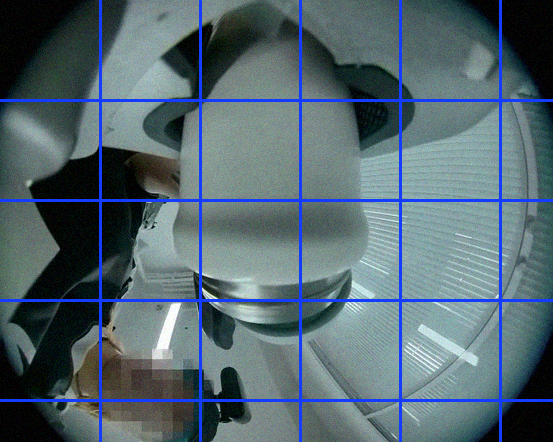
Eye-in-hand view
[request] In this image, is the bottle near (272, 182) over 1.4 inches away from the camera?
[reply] yes
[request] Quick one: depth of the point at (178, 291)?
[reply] 96.5 inches
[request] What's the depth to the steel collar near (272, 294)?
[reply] 2.7 inches
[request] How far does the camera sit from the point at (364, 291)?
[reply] 20.3 inches
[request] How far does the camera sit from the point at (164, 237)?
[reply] 100.6 inches
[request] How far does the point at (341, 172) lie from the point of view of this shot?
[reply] 2.4 inches
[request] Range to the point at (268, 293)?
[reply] 2.6 inches
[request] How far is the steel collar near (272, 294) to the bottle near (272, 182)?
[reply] 2.3 inches
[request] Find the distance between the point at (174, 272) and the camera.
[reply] 108.1 inches
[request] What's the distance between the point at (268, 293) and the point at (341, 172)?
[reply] 3.0 inches
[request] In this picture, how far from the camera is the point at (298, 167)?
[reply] 2.1 inches
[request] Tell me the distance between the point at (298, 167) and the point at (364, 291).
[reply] 28.5 inches
